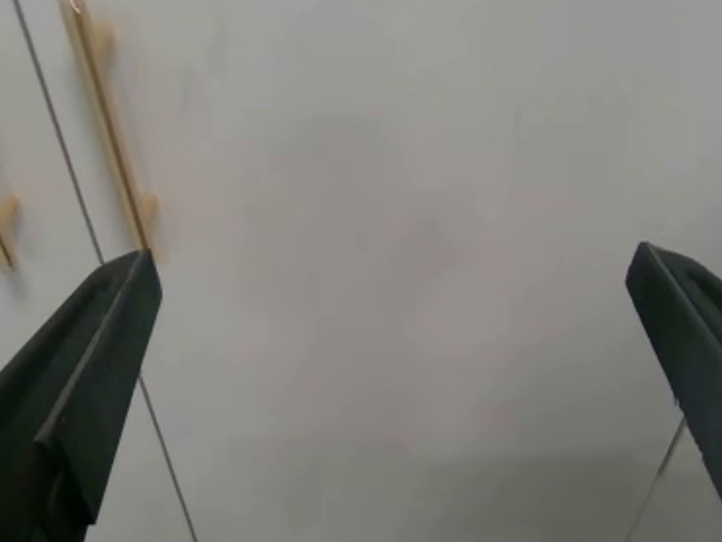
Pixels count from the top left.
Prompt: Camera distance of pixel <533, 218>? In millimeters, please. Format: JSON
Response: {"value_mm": 345}

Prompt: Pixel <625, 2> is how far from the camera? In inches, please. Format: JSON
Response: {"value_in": 10.8}

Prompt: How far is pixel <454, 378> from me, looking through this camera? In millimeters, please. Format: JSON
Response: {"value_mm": 429}

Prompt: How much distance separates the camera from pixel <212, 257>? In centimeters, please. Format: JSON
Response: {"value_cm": 35.7}

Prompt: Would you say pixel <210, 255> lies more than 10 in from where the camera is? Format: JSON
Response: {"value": true}

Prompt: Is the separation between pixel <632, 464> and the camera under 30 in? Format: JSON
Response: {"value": true}

